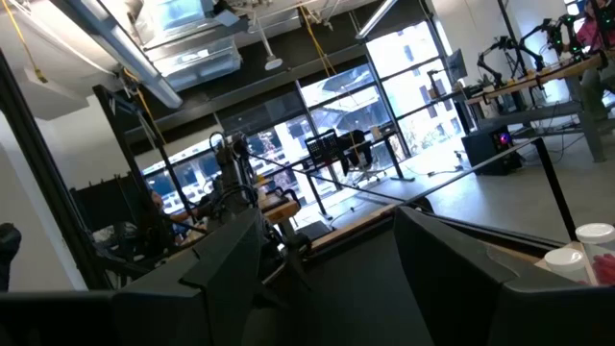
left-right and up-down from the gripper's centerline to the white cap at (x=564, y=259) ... Right: 19.8 centimeters, then down: 9.8 centimeters.
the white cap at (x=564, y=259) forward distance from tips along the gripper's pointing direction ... 11.4 centimeters.
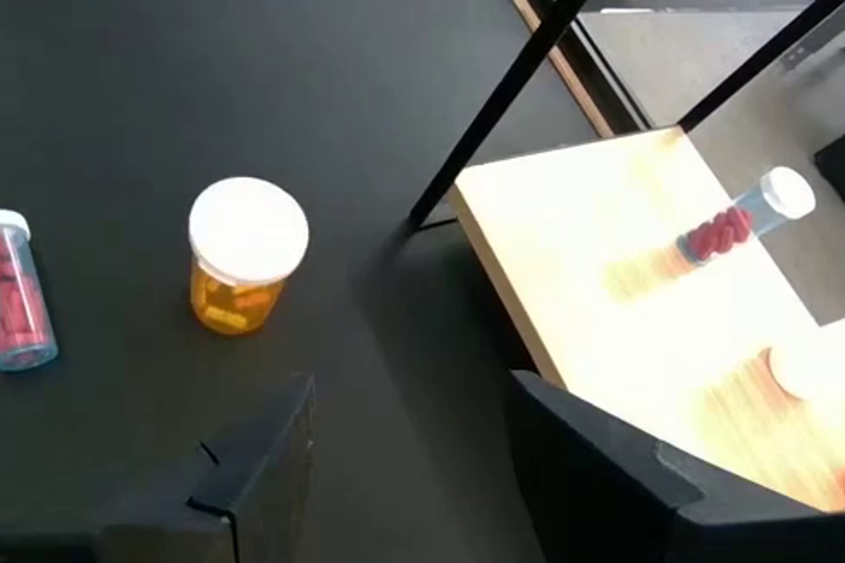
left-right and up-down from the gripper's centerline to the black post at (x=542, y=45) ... Right: 5.5 centimeters, then up: 7.5 centimeters.
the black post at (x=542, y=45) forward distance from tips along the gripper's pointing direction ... 13.9 centimeters.
